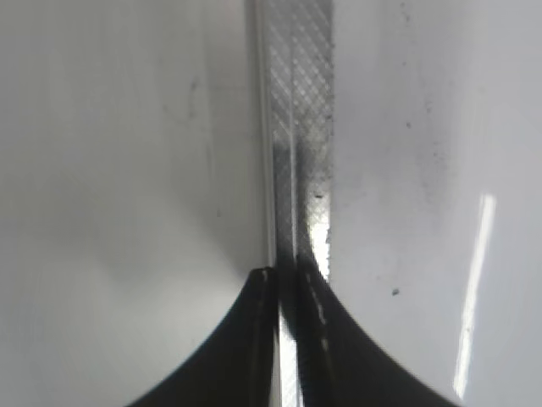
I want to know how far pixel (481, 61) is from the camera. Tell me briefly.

0.108 m, roughly.

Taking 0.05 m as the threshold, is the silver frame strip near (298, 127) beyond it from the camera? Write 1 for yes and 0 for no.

1

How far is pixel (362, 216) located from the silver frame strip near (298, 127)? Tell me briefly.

Estimated: 0.032 m.

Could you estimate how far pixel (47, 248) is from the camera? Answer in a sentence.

It's 0.112 m away.

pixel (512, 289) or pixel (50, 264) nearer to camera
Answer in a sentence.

That would be pixel (50, 264).

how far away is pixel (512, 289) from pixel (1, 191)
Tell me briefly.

Close to 0.152 m.

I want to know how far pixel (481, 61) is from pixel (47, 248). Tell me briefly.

~0.124 m

